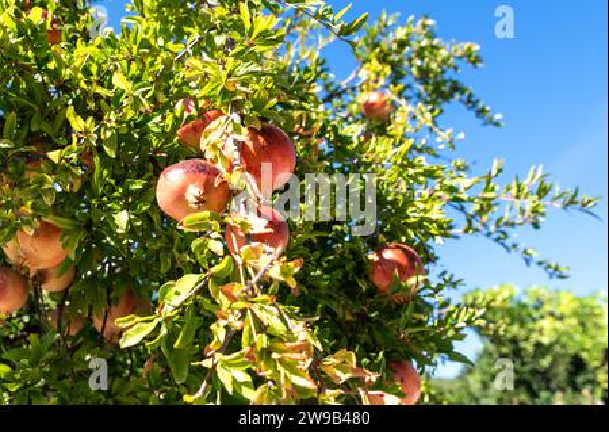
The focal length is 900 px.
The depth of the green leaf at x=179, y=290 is 984 mm.
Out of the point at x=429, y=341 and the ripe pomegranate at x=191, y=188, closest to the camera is the ripe pomegranate at x=191, y=188.
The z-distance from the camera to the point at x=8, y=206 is 1126 mm.
